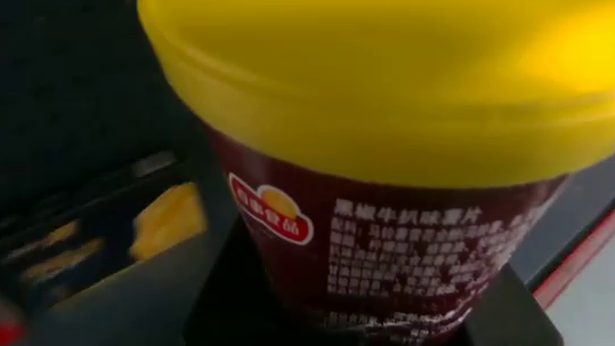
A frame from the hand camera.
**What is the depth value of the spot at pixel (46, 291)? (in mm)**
355 millimeters

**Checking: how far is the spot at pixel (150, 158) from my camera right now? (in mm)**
365 millimeters

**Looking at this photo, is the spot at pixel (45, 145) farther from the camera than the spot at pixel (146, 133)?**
no

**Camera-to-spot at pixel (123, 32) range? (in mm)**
305 millimeters

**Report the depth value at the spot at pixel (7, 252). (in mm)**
310 millimeters

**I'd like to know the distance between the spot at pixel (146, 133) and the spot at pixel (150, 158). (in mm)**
27 millimeters

